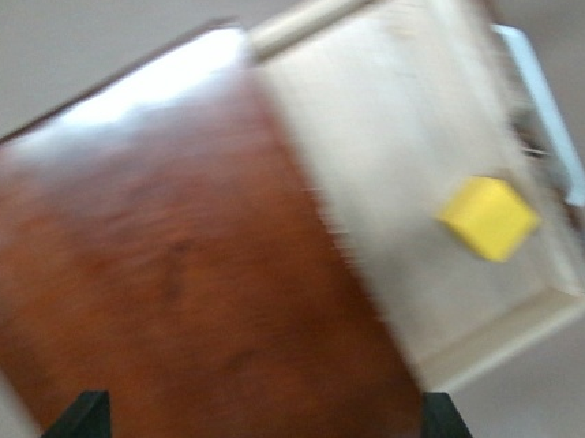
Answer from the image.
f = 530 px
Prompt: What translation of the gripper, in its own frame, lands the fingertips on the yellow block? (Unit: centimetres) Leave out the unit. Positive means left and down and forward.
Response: (-15.9, -3.2, 26.6)

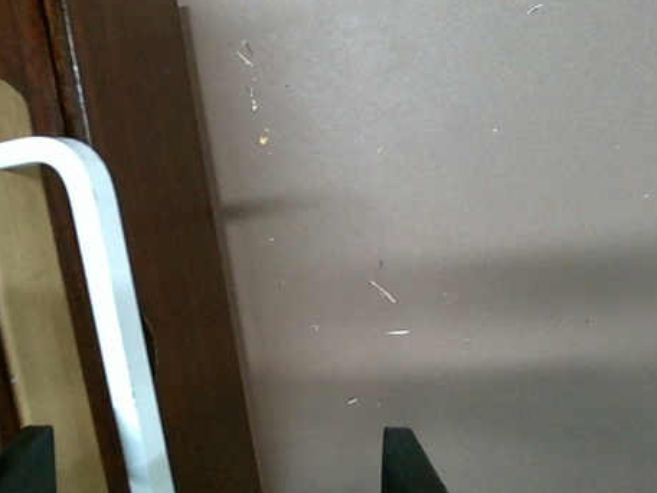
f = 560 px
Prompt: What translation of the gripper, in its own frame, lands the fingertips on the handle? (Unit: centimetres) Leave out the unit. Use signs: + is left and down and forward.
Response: (3.7, -7.9, -0.5)

